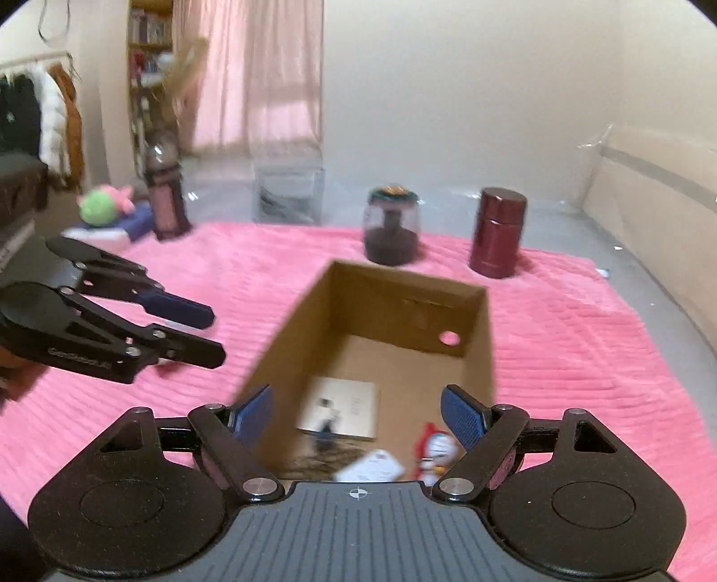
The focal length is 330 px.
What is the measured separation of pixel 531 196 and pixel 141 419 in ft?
5.19

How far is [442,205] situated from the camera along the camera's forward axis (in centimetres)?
113.4

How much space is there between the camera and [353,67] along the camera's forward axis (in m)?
1.15

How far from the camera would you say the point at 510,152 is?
1.22m

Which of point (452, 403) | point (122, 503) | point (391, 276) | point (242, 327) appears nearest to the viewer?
point (122, 503)

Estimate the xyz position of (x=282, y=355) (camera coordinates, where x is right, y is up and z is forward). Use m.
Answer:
(-0.077, -0.049, 0.341)

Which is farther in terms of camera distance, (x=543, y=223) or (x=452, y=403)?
(x=543, y=223)

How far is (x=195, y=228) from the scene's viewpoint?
0.93 meters

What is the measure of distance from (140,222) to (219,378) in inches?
29.66

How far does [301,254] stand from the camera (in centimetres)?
75.2

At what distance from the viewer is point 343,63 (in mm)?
1143

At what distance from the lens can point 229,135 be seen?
2082mm

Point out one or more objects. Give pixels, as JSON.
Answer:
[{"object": "bookshelf", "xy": [149, 49]}, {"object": "clothes rail", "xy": [36, 59]}]

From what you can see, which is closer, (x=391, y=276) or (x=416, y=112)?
(x=391, y=276)

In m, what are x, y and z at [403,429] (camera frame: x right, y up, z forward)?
(0.057, -0.147, 0.388)

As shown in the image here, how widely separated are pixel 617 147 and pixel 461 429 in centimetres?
152.3

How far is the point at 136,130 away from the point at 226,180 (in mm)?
966

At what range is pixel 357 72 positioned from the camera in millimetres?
1158
